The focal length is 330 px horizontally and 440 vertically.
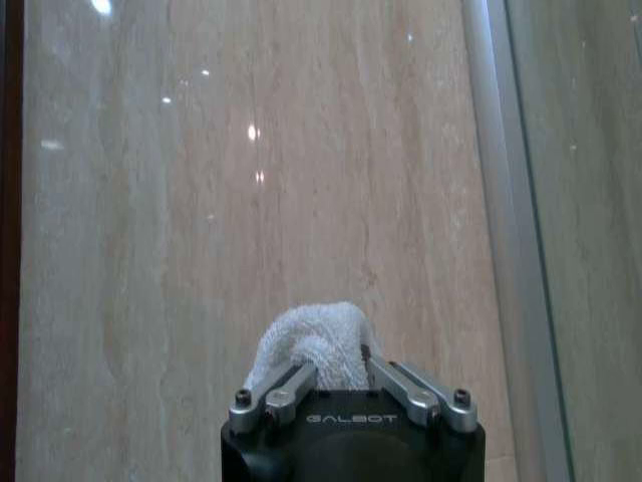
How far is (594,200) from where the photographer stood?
32.8cm

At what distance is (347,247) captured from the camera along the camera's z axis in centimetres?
33.7

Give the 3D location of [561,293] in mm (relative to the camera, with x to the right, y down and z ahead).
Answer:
(228, 34, 311)

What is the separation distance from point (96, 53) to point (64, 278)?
18.1cm

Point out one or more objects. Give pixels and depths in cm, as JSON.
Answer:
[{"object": "towel", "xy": [319, 344], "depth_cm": 16.8}]

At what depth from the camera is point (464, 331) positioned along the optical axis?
1.091 feet

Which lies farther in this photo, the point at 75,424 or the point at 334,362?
the point at 75,424

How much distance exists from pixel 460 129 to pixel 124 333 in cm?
38.3

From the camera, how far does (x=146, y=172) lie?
335mm

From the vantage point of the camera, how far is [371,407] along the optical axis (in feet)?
0.437

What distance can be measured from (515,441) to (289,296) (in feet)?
0.804

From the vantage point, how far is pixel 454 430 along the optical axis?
0.399ft

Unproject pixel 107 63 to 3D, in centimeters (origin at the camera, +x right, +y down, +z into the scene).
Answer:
(-23.0, -14.6, 34.6)

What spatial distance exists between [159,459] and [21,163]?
0.843 ft

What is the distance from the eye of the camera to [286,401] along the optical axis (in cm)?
12.7

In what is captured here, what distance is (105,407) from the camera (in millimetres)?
306

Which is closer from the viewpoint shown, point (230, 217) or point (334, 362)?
point (334, 362)
